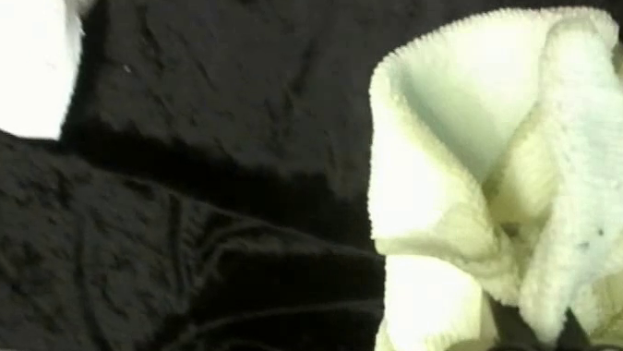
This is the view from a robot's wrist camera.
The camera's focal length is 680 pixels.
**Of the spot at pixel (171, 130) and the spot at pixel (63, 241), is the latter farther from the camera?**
Yes

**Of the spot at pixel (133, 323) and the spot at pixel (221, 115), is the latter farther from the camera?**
No

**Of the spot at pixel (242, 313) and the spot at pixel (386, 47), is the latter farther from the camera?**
No

